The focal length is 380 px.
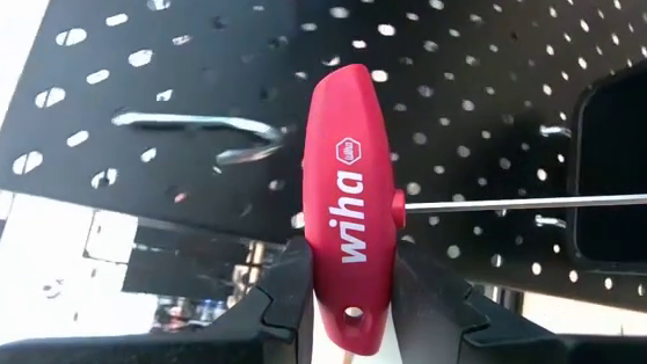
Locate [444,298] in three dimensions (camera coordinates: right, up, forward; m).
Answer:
(0.022, -0.022, 0.068)

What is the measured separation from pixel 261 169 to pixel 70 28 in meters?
0.090

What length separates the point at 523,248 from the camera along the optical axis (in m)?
0.188

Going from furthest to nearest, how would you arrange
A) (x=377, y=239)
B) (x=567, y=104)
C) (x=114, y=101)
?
(x=567, y=104), (x=114, y=101), (x=377, y=239)

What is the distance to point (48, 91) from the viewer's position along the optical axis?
0.453 feet

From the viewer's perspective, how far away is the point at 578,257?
0.588ft

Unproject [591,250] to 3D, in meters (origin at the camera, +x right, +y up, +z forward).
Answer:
(0.128, -0.033, 0.175)

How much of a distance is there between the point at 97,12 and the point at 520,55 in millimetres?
208

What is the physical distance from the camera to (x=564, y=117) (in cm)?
21.2

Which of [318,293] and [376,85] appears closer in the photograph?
[318,293]

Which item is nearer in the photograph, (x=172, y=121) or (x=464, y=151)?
(x=172, y=121)

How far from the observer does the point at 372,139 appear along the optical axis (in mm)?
95

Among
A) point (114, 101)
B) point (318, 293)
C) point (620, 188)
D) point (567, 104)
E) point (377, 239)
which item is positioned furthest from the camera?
point (567, 104)

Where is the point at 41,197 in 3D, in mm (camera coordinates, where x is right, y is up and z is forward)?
(-99, -6, 131)

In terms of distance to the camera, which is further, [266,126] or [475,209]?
[475,209]

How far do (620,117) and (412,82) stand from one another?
0.102 meters

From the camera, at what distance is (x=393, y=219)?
97 millimetres

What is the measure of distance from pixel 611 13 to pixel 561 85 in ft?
0.235

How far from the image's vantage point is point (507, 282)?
0.182 m

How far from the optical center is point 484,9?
207 millimetres

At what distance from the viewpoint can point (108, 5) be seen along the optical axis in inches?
5.91

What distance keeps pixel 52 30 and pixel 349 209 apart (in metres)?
0.135

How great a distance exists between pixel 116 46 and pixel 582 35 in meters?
0.254
